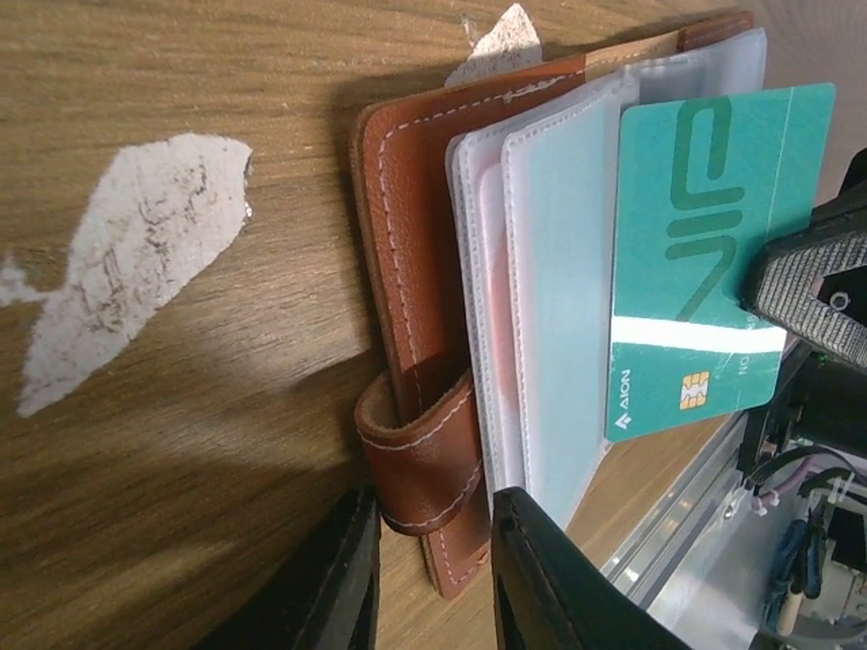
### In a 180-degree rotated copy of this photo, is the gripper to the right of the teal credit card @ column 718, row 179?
yes

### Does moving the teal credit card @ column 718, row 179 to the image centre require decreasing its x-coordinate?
yes

